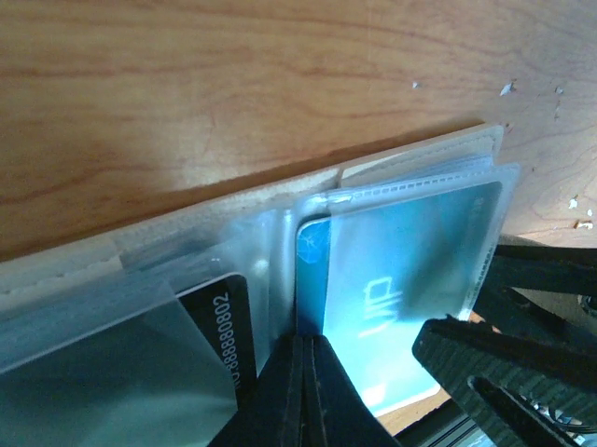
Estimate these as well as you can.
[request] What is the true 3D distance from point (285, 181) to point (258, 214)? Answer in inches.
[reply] 0.3 inches.
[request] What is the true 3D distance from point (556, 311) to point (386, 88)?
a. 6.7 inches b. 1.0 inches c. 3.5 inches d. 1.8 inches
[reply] c
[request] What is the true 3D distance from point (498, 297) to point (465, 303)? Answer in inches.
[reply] 0.4 inches.
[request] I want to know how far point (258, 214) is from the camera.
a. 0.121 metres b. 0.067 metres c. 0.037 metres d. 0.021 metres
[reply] b
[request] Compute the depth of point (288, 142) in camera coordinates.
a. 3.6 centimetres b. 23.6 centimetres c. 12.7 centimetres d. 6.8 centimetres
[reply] d
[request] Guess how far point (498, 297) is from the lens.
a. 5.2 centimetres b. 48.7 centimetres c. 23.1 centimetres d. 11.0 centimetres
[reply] d
